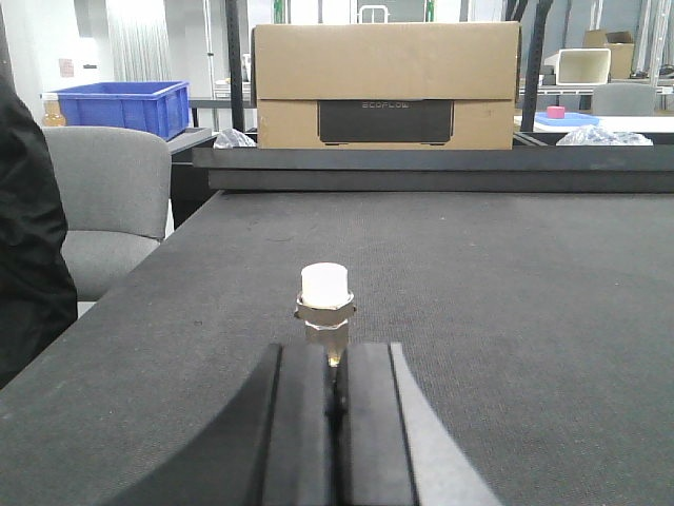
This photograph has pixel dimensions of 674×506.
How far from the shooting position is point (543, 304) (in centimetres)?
52.3

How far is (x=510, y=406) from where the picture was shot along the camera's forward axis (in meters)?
0.369

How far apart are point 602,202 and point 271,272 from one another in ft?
1.999

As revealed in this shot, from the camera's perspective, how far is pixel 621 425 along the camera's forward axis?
0.348 m

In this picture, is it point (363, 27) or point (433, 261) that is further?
point (363, 27)

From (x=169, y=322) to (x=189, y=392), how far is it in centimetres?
12.4

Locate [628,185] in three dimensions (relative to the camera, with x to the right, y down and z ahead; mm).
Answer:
(544, -82, 941)

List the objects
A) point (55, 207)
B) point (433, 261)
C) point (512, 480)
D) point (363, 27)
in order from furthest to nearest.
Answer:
point (363, 27) > point (55, 207) > point (433, 261) > point (512, 480)

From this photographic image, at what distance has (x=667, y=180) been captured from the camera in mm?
934

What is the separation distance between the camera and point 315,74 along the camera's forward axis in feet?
3.084

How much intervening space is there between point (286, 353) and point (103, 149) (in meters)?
1.274

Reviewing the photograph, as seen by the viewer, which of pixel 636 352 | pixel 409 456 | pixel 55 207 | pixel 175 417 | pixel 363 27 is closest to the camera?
pixel 409 456

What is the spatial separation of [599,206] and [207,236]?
2.086 feet

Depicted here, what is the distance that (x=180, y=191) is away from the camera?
1.480 meters

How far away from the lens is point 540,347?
1.458 feet

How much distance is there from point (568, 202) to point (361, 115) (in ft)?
1.278

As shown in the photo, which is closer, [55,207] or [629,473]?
[629,473]

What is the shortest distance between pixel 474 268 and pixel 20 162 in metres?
0.610

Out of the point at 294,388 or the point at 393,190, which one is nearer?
the point at 294,388

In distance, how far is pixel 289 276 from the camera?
1.961ft

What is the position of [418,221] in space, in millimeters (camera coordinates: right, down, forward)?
(142, -13, 790)

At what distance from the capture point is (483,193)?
95.2 centimetres

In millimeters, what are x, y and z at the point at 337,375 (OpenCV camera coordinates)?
(2, 27, 96)
